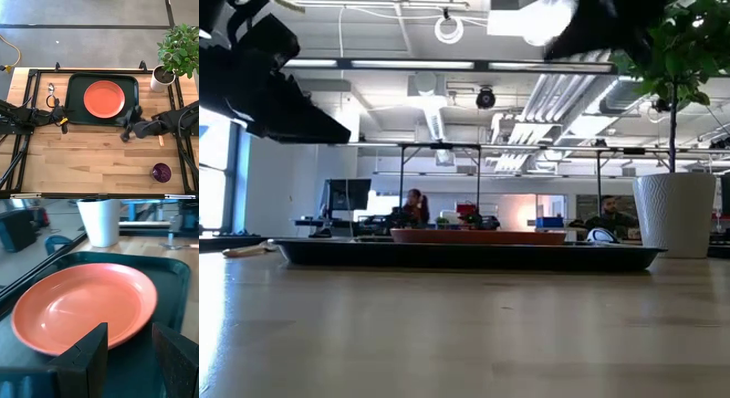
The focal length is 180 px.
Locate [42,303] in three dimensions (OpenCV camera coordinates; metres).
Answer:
(-0.113, 0.010, 0.372)

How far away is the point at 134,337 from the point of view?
0.905 feet

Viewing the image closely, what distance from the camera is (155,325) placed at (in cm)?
10.0

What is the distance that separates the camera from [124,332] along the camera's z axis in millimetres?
272

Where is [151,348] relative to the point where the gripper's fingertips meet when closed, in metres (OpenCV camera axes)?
(0.056, 0.053, 0.147)

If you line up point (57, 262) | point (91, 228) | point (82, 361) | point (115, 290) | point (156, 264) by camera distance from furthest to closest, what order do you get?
point (91, 228) → point (57, 262) → point (156, 264) → point (115, 290) → point (82, 361)

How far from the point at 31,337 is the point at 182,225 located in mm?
565

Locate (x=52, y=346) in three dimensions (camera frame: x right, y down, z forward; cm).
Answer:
(-7.1, 7.4, 28.2)

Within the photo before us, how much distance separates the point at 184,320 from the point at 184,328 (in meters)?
0.018

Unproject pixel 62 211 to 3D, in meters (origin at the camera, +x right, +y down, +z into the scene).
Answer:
(-1.124, -2.636, 5.583)

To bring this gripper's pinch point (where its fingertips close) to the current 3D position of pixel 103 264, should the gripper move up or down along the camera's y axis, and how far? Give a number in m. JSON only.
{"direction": "up", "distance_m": 0.094}

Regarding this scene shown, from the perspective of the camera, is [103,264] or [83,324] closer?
[83,324]

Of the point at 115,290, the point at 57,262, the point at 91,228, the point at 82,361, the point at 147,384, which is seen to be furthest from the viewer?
the point at 91,228

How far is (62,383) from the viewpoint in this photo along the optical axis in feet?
0.122

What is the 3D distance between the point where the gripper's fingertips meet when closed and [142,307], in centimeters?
19.2

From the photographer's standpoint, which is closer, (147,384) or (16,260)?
(147,384)

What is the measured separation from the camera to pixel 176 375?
0.072 m

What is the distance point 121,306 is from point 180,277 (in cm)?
16.3

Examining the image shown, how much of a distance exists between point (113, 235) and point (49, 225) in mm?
4880

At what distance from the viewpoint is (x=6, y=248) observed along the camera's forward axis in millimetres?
3650

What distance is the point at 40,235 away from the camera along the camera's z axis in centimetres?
431.7

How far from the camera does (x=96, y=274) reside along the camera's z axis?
40.3 cm

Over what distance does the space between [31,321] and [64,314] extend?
6.0 cm

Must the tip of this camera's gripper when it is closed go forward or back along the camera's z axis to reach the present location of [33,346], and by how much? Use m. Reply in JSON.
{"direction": "forward", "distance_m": 0.151}

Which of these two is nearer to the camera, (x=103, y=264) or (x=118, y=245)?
(x=103, y=264)

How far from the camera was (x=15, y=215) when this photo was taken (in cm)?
347.3

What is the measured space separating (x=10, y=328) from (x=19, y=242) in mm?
3720
